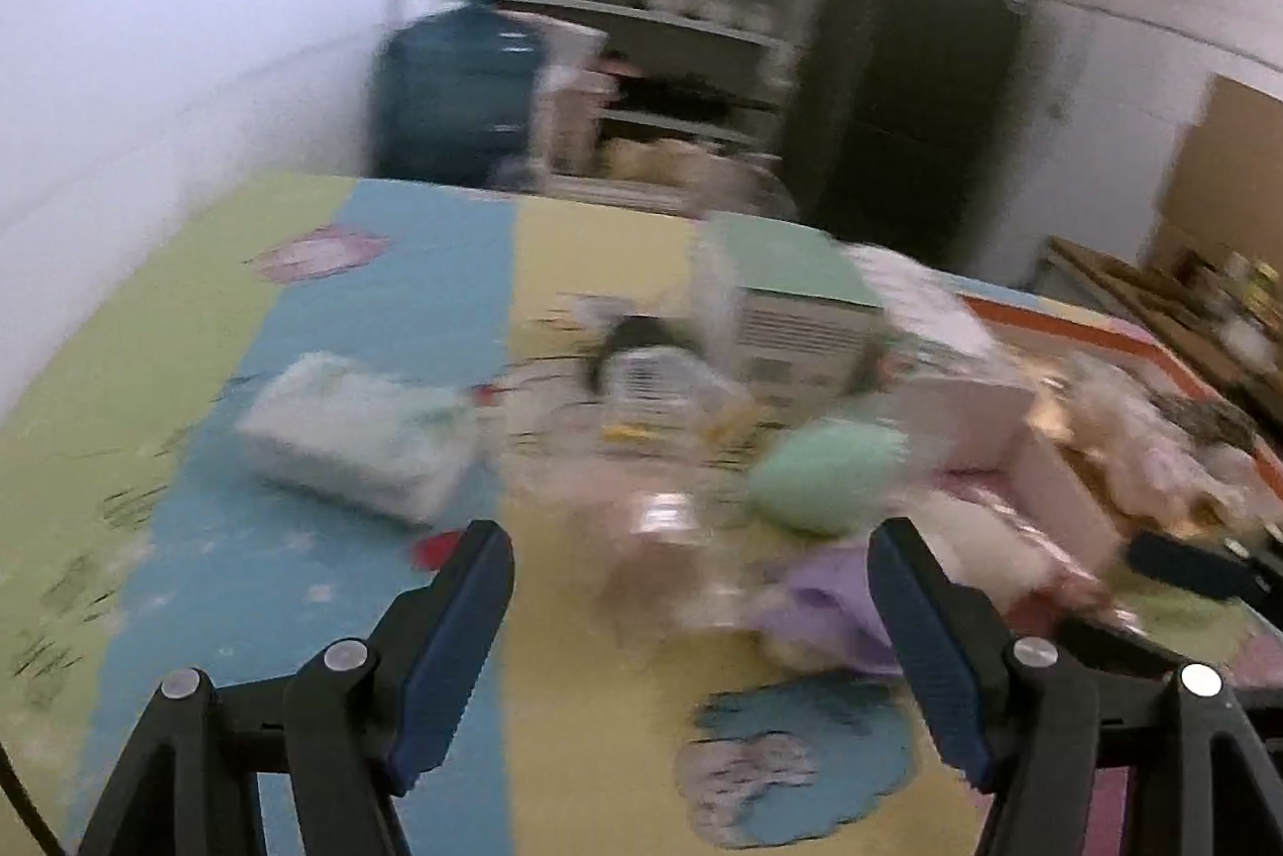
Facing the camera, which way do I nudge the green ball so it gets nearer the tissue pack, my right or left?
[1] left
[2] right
[2] right
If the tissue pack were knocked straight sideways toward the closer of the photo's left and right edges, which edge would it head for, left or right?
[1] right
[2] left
[2] left
